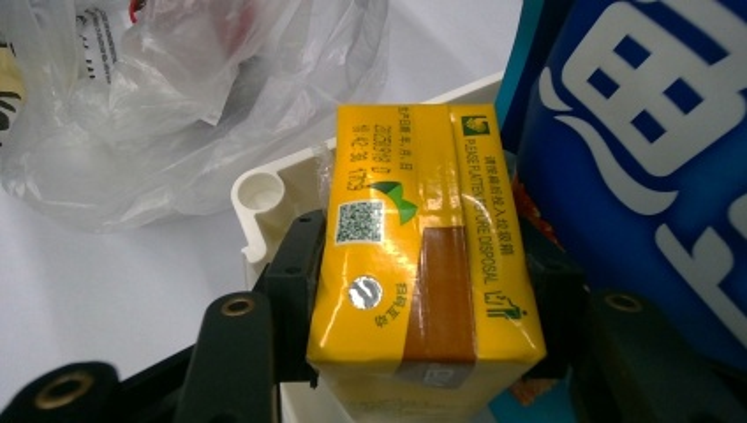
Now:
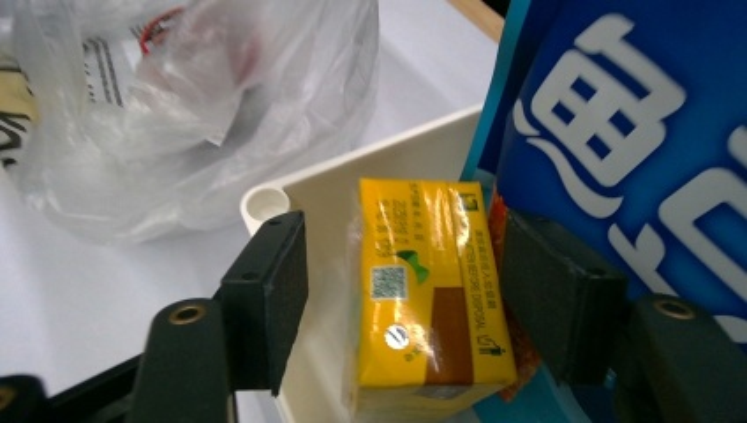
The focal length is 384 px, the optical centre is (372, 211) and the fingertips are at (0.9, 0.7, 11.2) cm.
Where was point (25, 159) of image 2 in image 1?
[10, 142]
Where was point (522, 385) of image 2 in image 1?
[549, 385]
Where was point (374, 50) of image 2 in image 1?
[383, 13]
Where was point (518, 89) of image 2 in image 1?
[547, 53]
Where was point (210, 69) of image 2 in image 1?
[194, 42]
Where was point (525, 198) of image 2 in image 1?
[551, 187]
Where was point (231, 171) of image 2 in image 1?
[225, 152]
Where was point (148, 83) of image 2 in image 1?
[136, 58]
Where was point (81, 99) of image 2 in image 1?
[71, 76]
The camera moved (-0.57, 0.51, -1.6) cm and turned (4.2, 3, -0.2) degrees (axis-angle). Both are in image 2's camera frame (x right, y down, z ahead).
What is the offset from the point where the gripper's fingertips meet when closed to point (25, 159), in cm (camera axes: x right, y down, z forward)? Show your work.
Same point in image 1: (10, 142)
Lens distortion: small
Without the rotation = (10, 142) rotated by (-4.2, -3, 0.2) degrees = (-25, 167)
Parallax in x = -25 − 25 = -50 px
Pixels from centre = -25 − 372 = -397 px
Depth = (focal length × move right − pixels from centre × move ahead) ÷ parallax = (384 × (-0.57) − (-397) × (-1.6)) ÷ (-50) = (-218.88 − 635.2) ÷ (-50) = -854.08 ÷ (-50) = 17.1 cm
Right of the camera = (x − centre x) × depth ÷ focal length = (25 − 372) × 17.1 ÷ 384 = -15.5 cm
Down from the camera = (y − centre y) × depth ÷ focal length = (159 − 211) × 17.1 ÷ 384 = -2.3 cm
Offset = (right, down, depth) − fingertips = (-15.5, -2.3, 17.1) − (0.9, 0.7, 11.2) = (-16.4, -3.0, 5.9) cm
Would the fingertips close on that exact spot? no
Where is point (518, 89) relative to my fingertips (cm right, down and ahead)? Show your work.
Same point in image 1: (547, 53)
Lens distortion: small
Without the rotation = (547, 53) rotated by (-4.2, -3, 0.2) degrees = (520, 89)
Parallax in x = 520 − 518 = 2 px, too small to triangulate
Estimated depth ≈ 12.3 cm
Right of the camera = (x − centre x) × depth ÷ focal length = (518 − 372) × 12.3 ÷ 384 = 4.7 cm
Down from the camera = (y − centre y) × depth ÷ focal length = (89 − 211) × 12.3 ÷ 384 = -3.9 cm
Offset = (right, down, depth) − fingertips = (4.7, -3.9, 12.3) − (0.9, 0.7, 11.2) = (3.8, -4.6, 1.1) cm
Would the fingertips close on that exact spot? no
